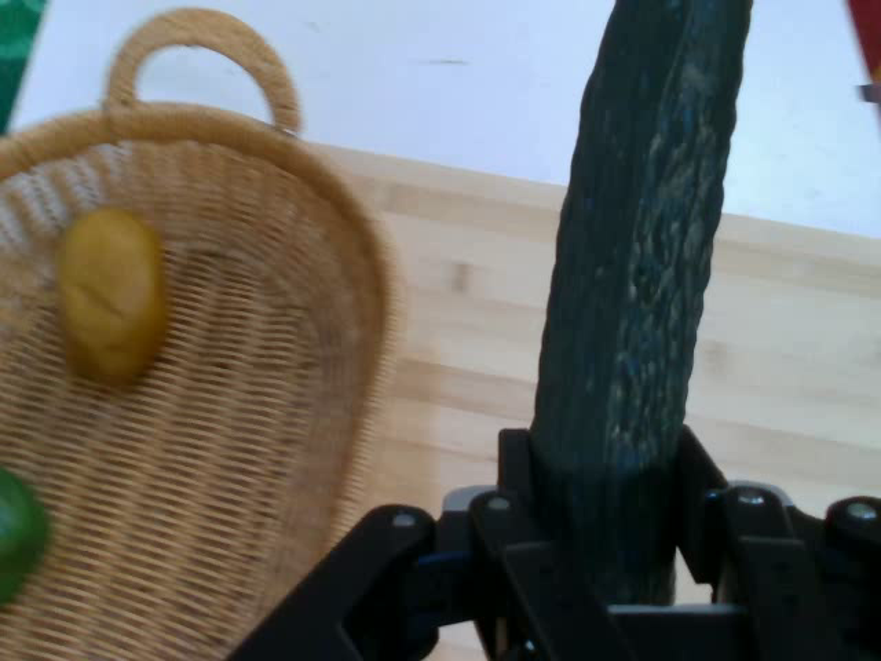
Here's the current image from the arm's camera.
(1) i need the depth for the yellow-brown potato
Solution: The yellow-brown potato sits about 40.8 centimetres away.
(2) What distance is the dark green cucumber from the camera at?
Solution: Close to 15.2 centimetres.
(3) What's the end-to-end length of the yellow-brown potato?
Solution: close to 9.0 centimetres
